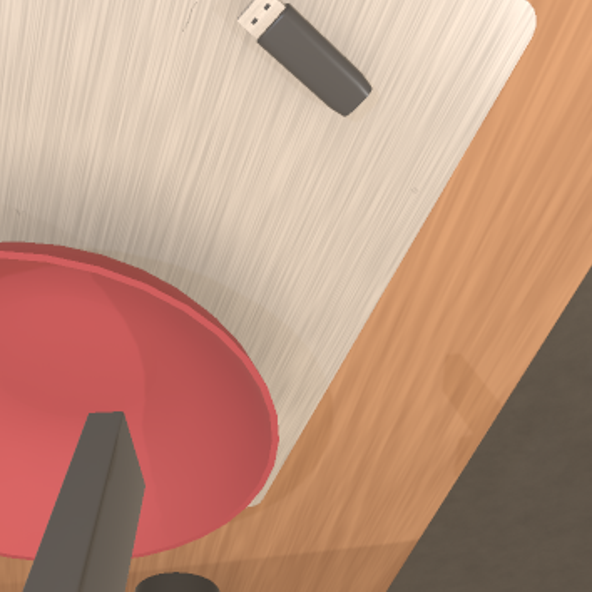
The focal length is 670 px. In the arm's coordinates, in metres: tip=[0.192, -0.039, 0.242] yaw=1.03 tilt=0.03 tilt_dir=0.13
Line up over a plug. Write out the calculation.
Plug: pixel (305, 52)
Spot straight below the gripper: (322, 66)
Gap right in the picture ≈ -0.005 m
Gap up in the picture ≈ 0.005 m
Picture right, in the arm's axes = (cos(yaw), sin(yaw)) = (cos(1.03), sin(1.03)) = (0.515, 0.857)
Picture up, in the arm's axes = (-sin(yaw), cos(yaw)) = (-0.857, 0.515)
Move = gap right × picture right + gap up × picture up = -0.005 × (0.515, 0.857) + 0.005 × (-0.857, 0.515) = (-0.007, -0.002) m
New position = tip + move = (0.192, -0.039) + (-0.007, -0.002) = (0.185, -0.041) m
Length of the move = √((-0.007)² + (-0.002)²) = 0.007 m
Already lined up (within 0.02 m)? 0.007 < 0.02, so yes
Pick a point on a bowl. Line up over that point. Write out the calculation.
Bowl: pixel (30, 383)
Spot straight below the gripper: (322, 66)
Gap right in the picture ≈ -0.144 m
Gap up in the picture ≈ -0.151 m
Picture right, in the arm's axes = (cos(yaw), sin(yaw)) = (cos(1.03), sin(1.03)) = (0.515, 0.857)
Picture up, in the arm's axes = (-sin(yaw), cos(yaw)) = (-0.857, 0.515)
Move = gap right × picture right + gap up × picture up = -0.144 × (0.515, 0.857) + (-0.151) × (-0.857, 0.515) = (0.055, -0.201) m
New position = tip + move = (0.192, -0.039) + (0.055, -0.201) = (0.247, -0.240) m
Length of the move = √(0.055² + (-0.201)²) = 0.208 m
Already lined up (within 0.02 m)? 0.208 ≥ 0.02, so no
